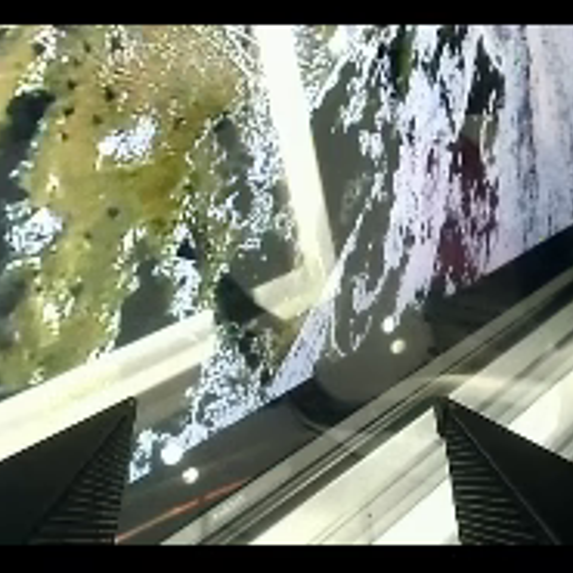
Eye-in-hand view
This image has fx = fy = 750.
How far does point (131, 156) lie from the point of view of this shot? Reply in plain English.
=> I'd estimate 302 millimetres.
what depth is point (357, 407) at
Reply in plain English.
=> Looks like 421 millimetres.
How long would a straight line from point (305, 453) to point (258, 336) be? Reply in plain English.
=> Roughly 73 millimetres in a straight line.
